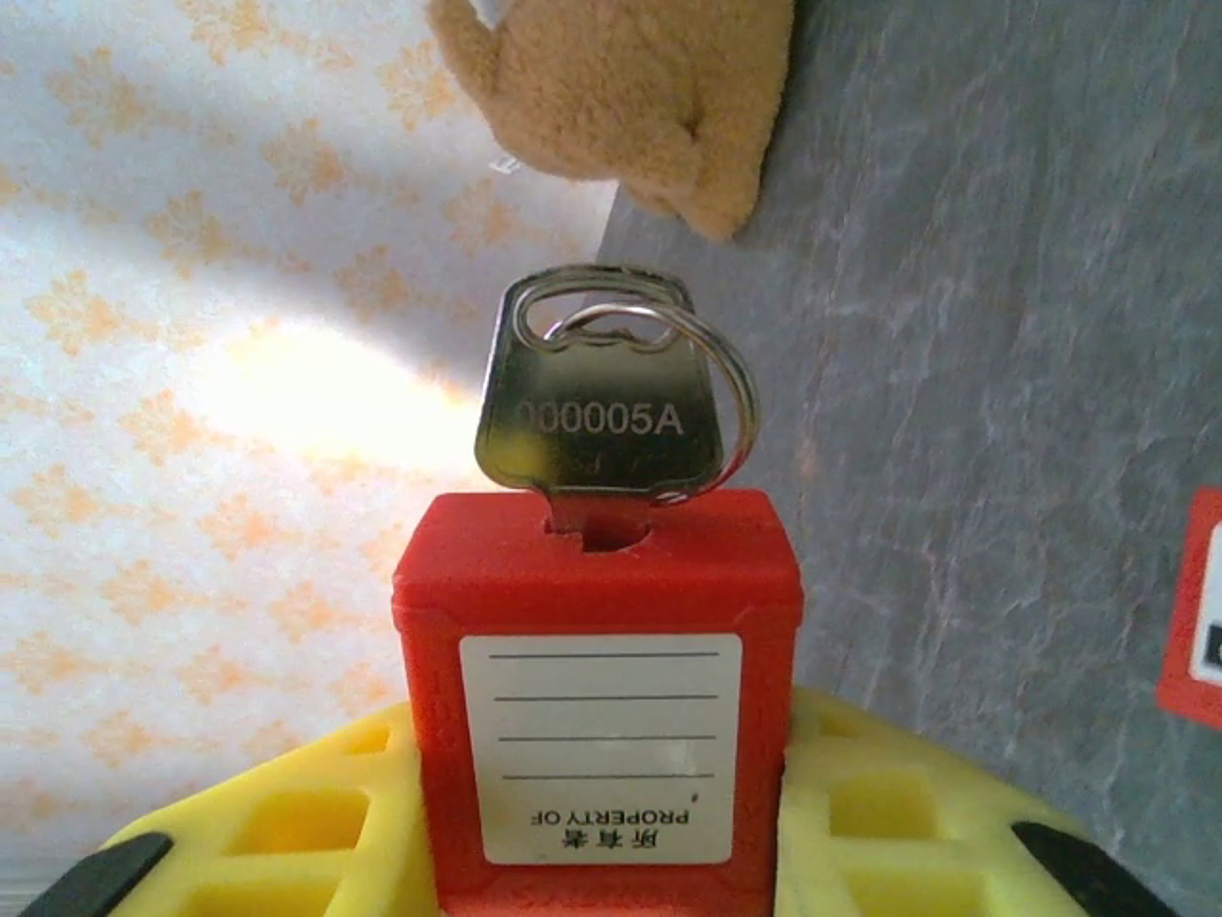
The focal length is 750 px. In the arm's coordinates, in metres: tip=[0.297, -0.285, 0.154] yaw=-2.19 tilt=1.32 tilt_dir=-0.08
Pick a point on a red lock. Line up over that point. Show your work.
Red lock: pixel (600, 692)
Where the gripper would land: (611, 738)
Offset right in the image ~ 0.022 m
Offset up in the image ~ 0.000 m
Image right, in the arm's axes = (cos(yaw), sin(yaw)) = (cos(-2.19), sin(-2.19)) = (-0.580, -0.814)
Image up, in the arm's axes = (-sin(yaw), cos(yaw)) = (0.814, -0.580)
Move = offset right * image right + offset up * image up = 0.022 * (-0.580, -0.814) + 0.000 * (0.814, -0.580) = (-0.013, -0.018) m
Goal = tip + move = (0.297, -0.285) + (-0.013, -0.018) = (0.284, -0.303) m
Distance to move = sqrt((-0.013)**2 + (-0.018)**2) = 0.022 m
Lined up already (within 0.02 m)? 0.022 >= 0.02, so no
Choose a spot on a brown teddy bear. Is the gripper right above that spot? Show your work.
Brown teddy bear: pixel (642, 94)
Where the gripper would land: (611, 738)
Offset right in the image ~ -0.087 m (measured parallel to the ground, though from here the point appears right of the landing spot)
Offset up in the image ~ 0.286 m
Image right, in the arm's axes = (cos(yaw), sin(yaw)) = (cos(-2.19), sin(-2.19)) = (-0.580, -0.814)
Image up, in the arm's axes = (-sin(yaw), cos(yaw)) = (0.814, -0.580)
Move = offset right * image right + offset up * image up = -0.087 * (-0.580, -0.814) + 0.286 * (0.814, -0.580) = (0.283, -0.095) m
Goal = tip + move = (0.297, -0.285) + (0.283, -0.095) = (0.580, -0.380) m
Distance to move = sqrt(0.283**2 + (-0.095)**2) = 0.299 m
Lined up (within 0.02 m)? 0.299 >= 0.02, so no
